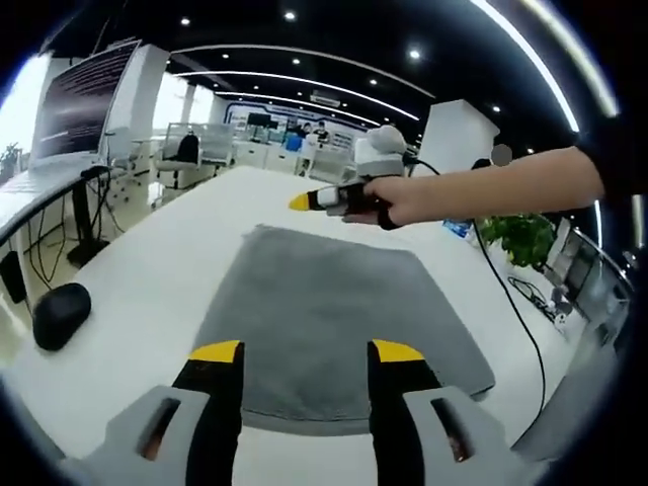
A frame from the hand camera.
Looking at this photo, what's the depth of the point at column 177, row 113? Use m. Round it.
Close to 3.8m.
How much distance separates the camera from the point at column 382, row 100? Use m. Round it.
The point at column 382, row 100 sits about 4.3m away.
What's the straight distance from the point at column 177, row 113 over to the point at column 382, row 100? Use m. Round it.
It's about 5.2m.
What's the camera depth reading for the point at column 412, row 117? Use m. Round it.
I'd say 4.5m.
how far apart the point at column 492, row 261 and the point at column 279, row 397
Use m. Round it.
The distance is about 1.0m.
